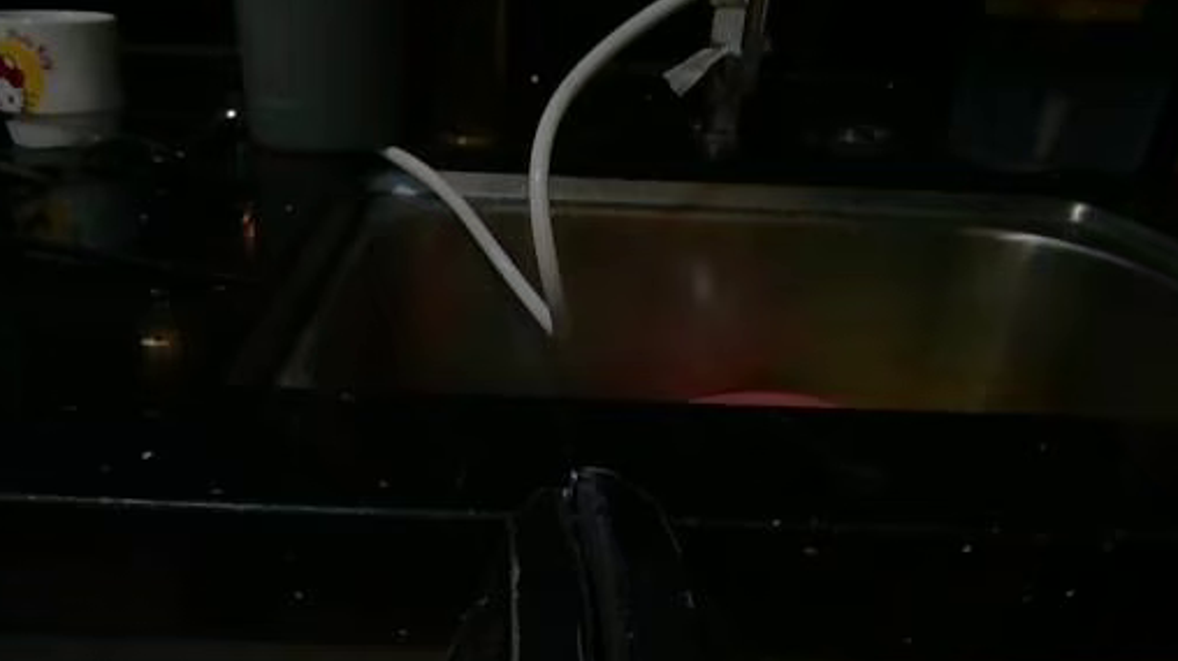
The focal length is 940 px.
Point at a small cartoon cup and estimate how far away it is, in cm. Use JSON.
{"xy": [47, 59], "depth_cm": 61.1}
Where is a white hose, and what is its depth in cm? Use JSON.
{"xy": [406, 163], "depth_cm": 67.5}
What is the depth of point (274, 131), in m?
0.657
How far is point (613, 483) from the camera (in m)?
0.098
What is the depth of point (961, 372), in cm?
70.6
